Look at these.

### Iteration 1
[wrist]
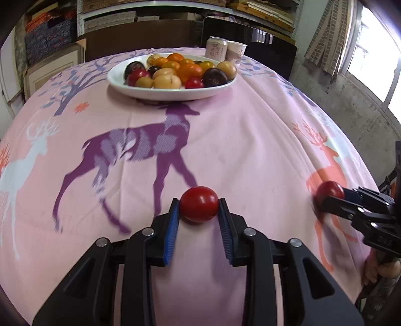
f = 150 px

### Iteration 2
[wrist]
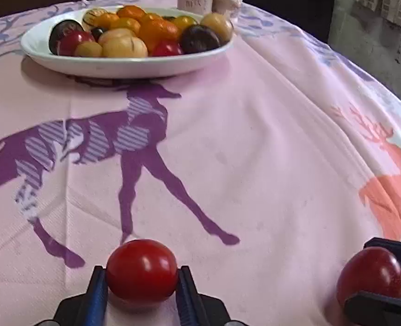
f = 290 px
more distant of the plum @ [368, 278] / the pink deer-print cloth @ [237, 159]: the pink deer-print cloth
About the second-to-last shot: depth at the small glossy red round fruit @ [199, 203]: 4.3 inches
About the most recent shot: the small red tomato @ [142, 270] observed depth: 3.9 inches
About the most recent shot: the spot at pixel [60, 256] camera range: 5.0 inches
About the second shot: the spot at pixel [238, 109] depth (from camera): 10.2 inches
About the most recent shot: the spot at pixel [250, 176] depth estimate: 7.7 inches
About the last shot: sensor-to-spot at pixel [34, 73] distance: 10.4 inches
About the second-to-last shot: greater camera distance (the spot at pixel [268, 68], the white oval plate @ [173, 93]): the spot at pixel [268, 68]
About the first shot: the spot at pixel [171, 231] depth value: 3.4 inches
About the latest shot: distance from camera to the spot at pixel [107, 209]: 6.1 inches
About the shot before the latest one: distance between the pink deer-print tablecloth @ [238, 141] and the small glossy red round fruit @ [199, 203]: 4.5 inches
